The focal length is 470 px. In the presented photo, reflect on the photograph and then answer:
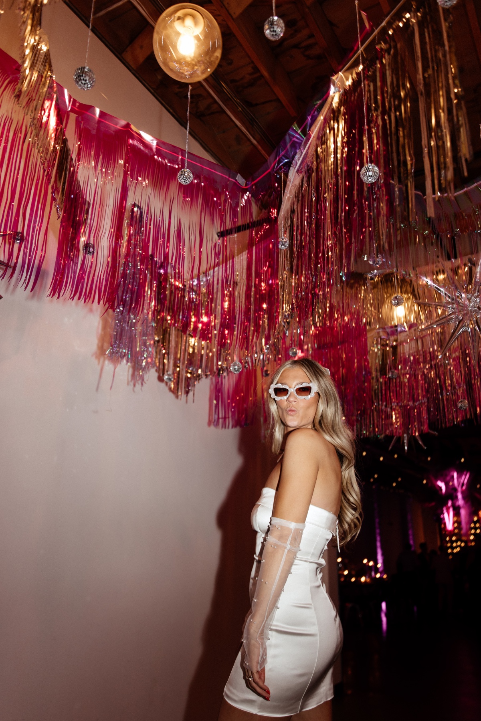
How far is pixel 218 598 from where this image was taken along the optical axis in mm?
3105

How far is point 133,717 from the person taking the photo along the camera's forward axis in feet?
7.72

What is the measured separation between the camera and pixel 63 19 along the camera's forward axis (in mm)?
2617

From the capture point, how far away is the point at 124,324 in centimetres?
256

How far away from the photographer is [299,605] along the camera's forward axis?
127 cm

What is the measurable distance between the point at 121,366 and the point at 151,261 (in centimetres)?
88

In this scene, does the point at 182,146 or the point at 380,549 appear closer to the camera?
the point at 182,146

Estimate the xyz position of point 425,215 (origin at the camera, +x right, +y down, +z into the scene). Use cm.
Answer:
(92, -72, 235)

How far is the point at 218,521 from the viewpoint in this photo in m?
3.22

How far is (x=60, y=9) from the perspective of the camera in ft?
8.55

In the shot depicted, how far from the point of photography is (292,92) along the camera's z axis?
337 centimetres

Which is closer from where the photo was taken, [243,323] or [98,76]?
[243,323]

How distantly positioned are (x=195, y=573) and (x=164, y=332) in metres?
1.51

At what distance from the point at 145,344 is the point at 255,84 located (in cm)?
207

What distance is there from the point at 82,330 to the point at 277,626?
5.79 feet

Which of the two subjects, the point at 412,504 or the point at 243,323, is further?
the point at 412,504

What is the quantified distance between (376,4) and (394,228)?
1.69 meters

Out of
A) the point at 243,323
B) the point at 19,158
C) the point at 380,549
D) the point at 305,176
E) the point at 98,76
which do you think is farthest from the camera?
the point at 380,549

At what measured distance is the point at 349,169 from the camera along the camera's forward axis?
1749mm

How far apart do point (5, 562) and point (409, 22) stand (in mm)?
2336

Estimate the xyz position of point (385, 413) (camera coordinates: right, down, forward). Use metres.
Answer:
(1.11, 0.40, 3.62)

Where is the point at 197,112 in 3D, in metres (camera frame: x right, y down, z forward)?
(-0.32, -1.87, 3.56)

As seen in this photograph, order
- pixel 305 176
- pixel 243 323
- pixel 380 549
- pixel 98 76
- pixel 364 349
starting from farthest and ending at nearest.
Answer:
1. pixel 380 549
2. pixel 364 349
3. pixel 98 76
4. pixel 243 323
5. pixel 305 176
